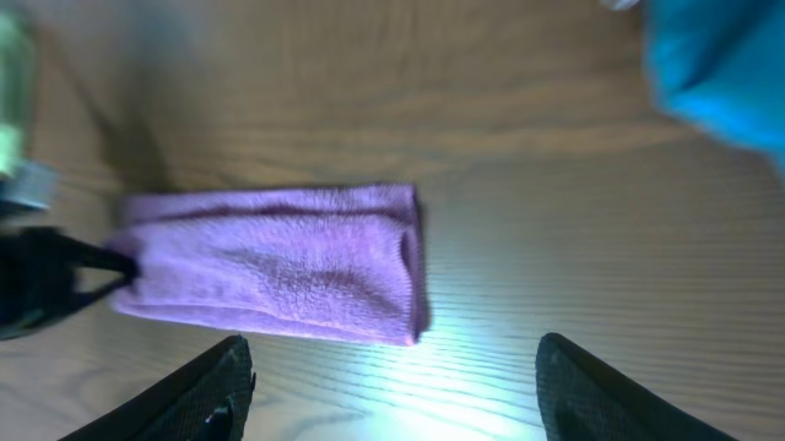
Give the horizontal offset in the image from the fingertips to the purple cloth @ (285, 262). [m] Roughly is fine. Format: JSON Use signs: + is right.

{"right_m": -0.08}

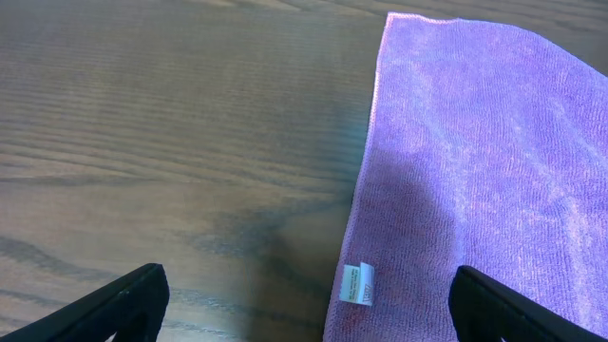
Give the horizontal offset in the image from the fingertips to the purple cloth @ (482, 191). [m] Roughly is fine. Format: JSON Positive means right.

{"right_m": 0.12}

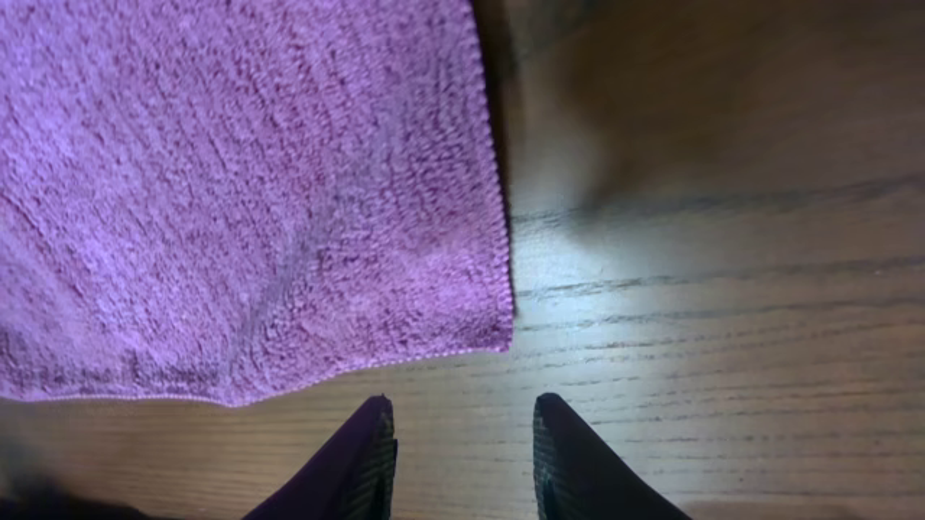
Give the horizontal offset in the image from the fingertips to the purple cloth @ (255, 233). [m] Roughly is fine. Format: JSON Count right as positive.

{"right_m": -0.06}

